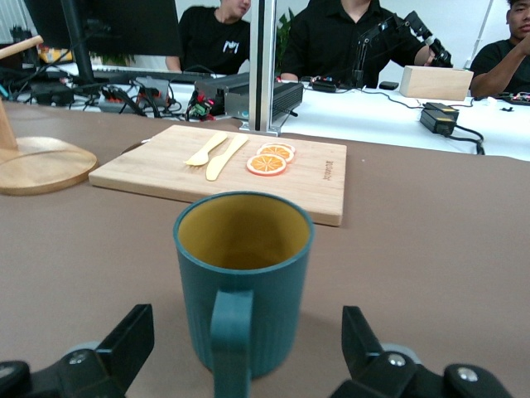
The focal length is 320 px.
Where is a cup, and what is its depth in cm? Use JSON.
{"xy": [243, 242], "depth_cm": 23.0}
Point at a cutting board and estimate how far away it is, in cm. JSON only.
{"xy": [153, 170], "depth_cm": 43.5}
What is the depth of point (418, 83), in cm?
109.7
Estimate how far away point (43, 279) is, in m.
0.272
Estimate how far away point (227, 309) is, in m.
0.144
